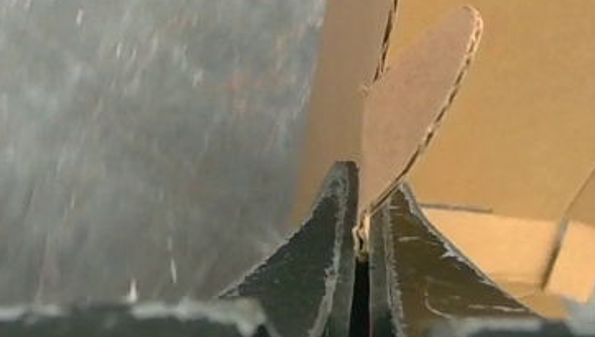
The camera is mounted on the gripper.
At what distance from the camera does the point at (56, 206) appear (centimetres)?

~33 cm.

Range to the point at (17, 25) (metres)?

~0.37 m.

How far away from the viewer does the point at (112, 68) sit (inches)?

~15 in.

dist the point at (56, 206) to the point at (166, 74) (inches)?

~4 in.

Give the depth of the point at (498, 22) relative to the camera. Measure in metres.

~0.27 m.

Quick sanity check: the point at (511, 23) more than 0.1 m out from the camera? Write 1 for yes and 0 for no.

1

